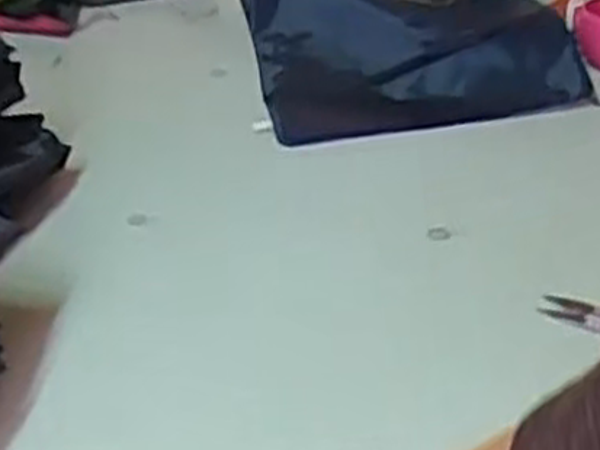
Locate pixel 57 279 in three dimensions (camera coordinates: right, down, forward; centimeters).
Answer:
(-16.3, 3.7, 76.7)

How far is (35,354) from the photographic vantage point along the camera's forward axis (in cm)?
69.3

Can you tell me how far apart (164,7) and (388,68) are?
0.281m

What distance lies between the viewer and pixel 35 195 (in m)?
0.841

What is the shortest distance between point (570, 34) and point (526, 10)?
0.163 feet

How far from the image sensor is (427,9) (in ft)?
3.527

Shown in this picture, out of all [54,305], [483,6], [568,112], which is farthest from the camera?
[483,6]

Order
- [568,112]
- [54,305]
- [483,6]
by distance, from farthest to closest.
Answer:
[483,6] > [568,112] > [54,305]

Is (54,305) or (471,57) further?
(471,57)

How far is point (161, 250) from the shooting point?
0.827 m

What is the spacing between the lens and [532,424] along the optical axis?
0.926 feet

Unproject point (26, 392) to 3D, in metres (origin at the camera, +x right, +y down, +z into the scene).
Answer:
(-0.159, 0.098, 0.669)

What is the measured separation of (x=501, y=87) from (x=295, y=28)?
0.683 feet

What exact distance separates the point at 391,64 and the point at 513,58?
11.0cm

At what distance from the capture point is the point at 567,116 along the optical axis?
918mm

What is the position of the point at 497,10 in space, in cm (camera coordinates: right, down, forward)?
(18.4, -20.0, 101.2)

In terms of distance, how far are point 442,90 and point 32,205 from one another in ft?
1.188

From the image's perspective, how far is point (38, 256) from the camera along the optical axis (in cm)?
76.5

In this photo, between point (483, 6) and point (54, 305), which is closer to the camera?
point (54, 305)

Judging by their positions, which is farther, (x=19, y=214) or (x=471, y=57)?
(x=471, y=57)

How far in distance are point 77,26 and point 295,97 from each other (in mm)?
298

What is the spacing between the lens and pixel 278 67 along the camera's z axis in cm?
98.9

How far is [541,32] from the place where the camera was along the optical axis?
97.2cm
